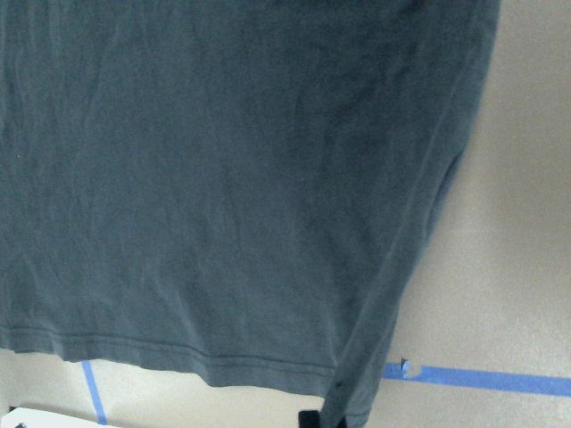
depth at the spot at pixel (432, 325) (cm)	22
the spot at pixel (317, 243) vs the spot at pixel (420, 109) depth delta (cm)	4
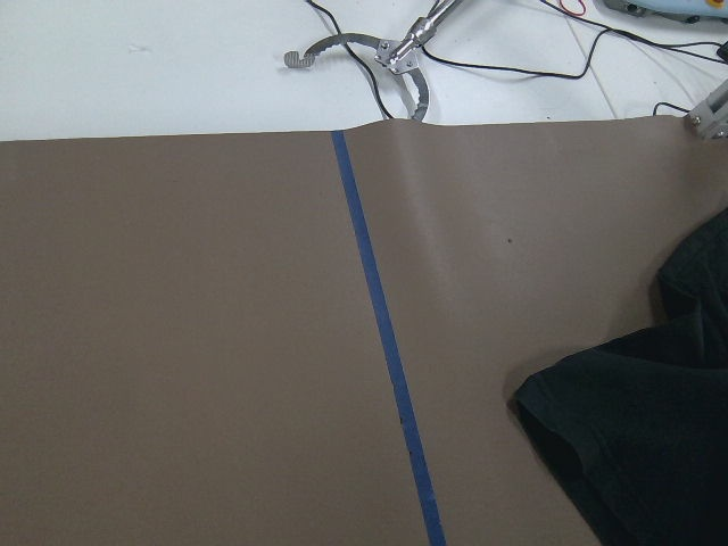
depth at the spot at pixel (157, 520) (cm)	29
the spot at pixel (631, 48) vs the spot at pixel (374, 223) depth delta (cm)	34
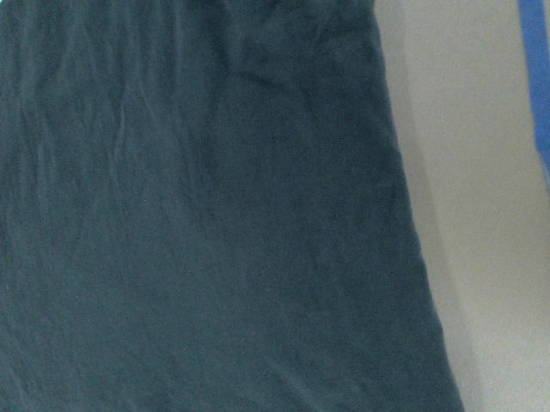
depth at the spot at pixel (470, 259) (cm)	20
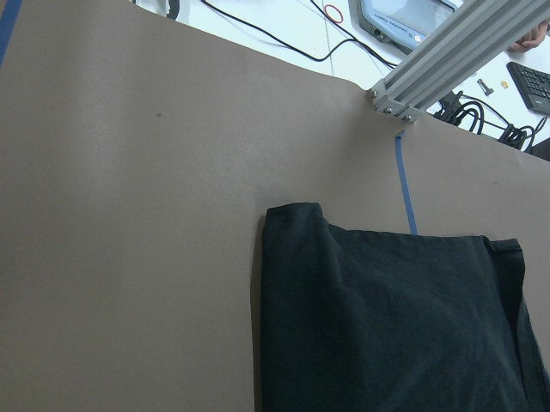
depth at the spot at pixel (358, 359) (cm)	32
